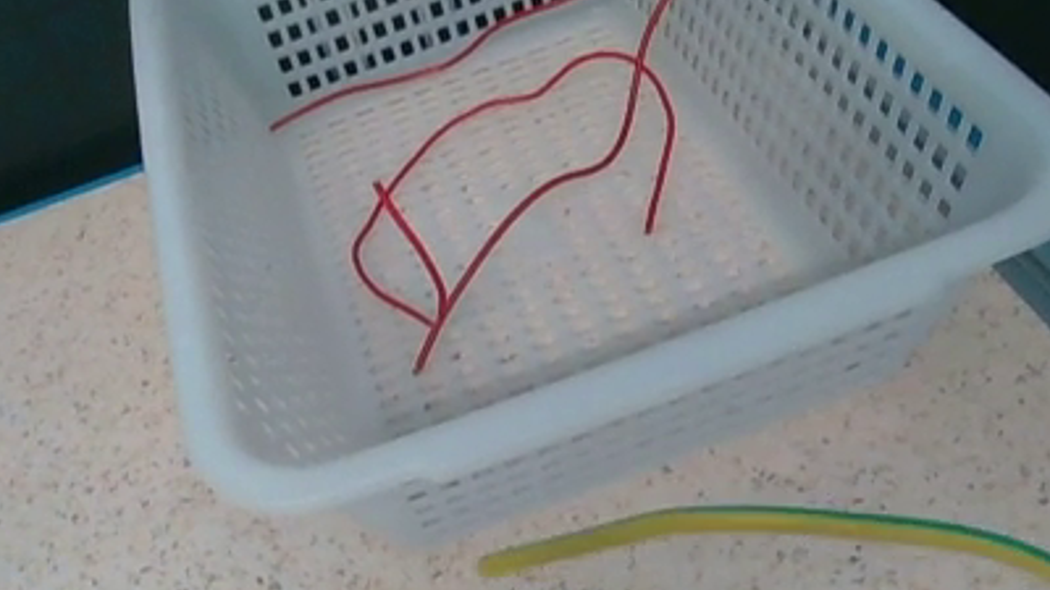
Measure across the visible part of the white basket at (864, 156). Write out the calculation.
Real span ~ 26.2 cm
Opposite edges: (165, 287), (940, 8)
Apparent span = sqrt((940 - 165)**2 + (287 - 8)**2) = 824 px
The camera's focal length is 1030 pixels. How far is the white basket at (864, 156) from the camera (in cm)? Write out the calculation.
Depth = focal length * real span / apparent span = 1030 * 26.2 / 824 = 32.8 cm
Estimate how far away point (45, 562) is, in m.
0.401
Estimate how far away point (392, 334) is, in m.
0.426
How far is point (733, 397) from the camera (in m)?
0.321
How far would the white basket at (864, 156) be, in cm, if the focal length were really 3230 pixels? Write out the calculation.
Depth = focal length * real span / apparent span = 3230 * 26.2 / 824 = 102.7 cm
